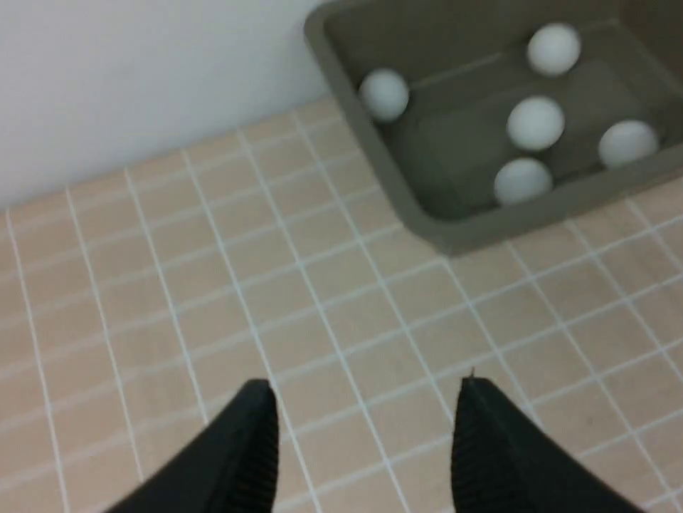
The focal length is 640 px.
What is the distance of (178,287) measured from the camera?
0.463 m

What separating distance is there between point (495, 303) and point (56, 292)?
0.312 m

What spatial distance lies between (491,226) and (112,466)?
0.272m

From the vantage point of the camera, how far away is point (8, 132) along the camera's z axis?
46.5 centimetres

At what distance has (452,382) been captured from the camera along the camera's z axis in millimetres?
410

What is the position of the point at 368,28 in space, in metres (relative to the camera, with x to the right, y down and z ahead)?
(0.020, -0.171, 0.485)

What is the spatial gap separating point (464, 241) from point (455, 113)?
0.628ft

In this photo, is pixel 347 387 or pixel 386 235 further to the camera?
pixel 386 235

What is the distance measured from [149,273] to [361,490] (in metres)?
0.216

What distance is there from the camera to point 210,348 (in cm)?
43.6

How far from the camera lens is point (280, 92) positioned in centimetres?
53.2

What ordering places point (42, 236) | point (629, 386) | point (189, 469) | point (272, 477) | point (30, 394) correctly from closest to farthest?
point (189, 469) → point (272, 477) → point (629, 386) → point (30, 394) → point (42, 236)

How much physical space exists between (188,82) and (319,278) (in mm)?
180

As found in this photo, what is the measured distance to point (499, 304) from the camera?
1.427 feet

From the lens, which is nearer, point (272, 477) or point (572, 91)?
point (272, 477)

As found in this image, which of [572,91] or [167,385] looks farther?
[572,91]

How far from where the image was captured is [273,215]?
0.488m

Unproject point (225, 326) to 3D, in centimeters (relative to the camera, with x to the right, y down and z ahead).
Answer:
(-8.0, 4.8, 44.4)

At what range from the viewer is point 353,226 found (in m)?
0.477

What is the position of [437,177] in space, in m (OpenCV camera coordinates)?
(0.074, -0.060, 0.492)

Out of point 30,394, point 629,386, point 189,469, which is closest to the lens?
point 189,469

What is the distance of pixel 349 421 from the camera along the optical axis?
15.85 inches

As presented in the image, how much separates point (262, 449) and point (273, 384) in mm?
326
